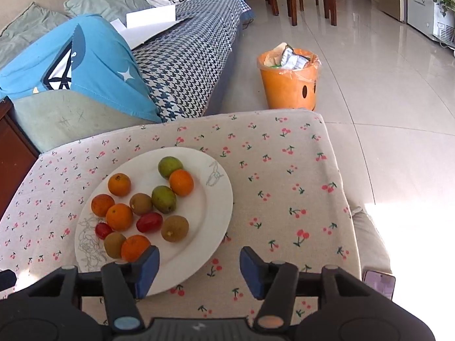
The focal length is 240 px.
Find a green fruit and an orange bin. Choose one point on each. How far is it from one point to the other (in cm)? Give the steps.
Green fruit: at (162, 197), depth ≈ 26.1 cm
Orange bin: at (287, 88), depth ≈ 62.9 cm
Gap in the image plane ≈ 43.3 cm
Depth gap = 62.9 − 26.1 = 36.8 cm
Straight-line distance = √(gap in the image plane² + depth gap²) = √(43.3² + 36.8²) = 56.8 cm
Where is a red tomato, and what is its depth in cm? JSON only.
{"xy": [149, 223], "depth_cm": 25.7}
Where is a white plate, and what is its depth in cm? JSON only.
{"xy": [208, 208], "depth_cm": 26.0}
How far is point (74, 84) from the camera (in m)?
0.338
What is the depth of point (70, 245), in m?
0.298
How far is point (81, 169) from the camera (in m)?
0.397
